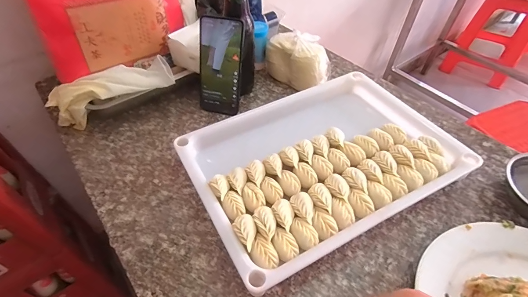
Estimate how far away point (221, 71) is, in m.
0.513
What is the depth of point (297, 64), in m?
0.557
